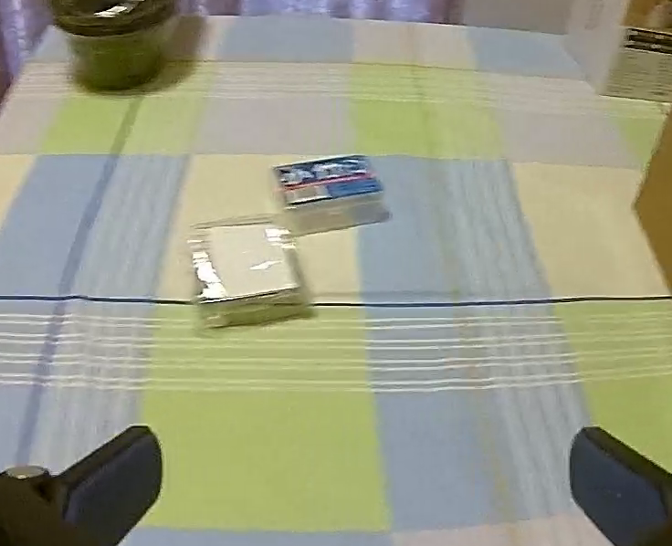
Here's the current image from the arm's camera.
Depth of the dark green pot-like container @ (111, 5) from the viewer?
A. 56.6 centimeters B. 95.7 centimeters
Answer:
A
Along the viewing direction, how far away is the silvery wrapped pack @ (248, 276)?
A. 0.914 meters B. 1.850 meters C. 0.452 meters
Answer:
C
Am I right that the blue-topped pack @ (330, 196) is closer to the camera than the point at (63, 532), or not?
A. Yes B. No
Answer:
B
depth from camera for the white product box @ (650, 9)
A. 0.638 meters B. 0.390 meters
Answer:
A
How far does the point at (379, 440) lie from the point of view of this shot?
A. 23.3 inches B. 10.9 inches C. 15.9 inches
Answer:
C
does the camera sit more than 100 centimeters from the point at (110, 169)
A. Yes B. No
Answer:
B
